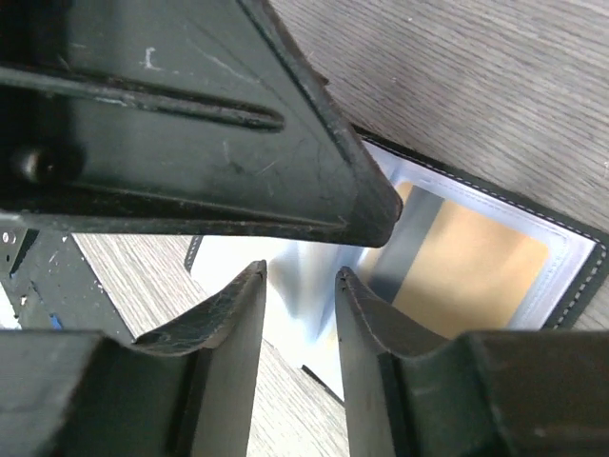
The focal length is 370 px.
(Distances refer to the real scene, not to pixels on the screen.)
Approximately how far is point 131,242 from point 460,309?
7.69 inches

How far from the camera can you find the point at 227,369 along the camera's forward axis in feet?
0.264

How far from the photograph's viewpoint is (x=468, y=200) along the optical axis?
125 millimetres

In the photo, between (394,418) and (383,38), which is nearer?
(394,418)

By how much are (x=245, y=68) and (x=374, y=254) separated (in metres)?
0.091

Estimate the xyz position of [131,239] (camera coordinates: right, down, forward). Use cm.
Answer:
(-11.0, 0.7, 23.4)

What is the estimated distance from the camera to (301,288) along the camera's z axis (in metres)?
0.159

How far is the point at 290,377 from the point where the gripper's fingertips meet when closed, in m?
0.054

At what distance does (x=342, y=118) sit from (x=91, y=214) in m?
0.051

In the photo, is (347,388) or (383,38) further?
(383,38)

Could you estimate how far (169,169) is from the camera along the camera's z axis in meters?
0.074

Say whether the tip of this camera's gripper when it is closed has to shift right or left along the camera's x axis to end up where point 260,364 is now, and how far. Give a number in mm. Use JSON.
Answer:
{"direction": "left", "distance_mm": 19}

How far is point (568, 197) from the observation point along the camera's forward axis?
4.56 inches

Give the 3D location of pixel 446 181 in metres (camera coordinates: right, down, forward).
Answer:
(0.049, -0.016, 0.129)

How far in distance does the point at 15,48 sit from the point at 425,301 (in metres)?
0.128

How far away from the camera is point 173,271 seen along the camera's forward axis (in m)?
0.213

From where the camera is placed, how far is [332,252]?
0.151 m

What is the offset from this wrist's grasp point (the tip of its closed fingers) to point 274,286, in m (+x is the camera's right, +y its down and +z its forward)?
(-0.011, 0.008, 0.018)

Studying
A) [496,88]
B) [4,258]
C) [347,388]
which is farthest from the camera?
[4,258]

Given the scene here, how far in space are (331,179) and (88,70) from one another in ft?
0.163

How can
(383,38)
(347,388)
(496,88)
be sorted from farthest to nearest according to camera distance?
1. (383,38)
2. (496,88)
3. (347,388)

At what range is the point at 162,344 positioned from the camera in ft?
0.230

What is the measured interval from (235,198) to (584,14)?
123 millimetres

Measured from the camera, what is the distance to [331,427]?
15.8cm

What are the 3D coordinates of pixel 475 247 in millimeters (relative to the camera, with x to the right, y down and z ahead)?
(56, 6, 124)

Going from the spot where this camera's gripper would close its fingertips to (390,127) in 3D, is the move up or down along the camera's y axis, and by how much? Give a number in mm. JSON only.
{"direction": "up", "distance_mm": 58}
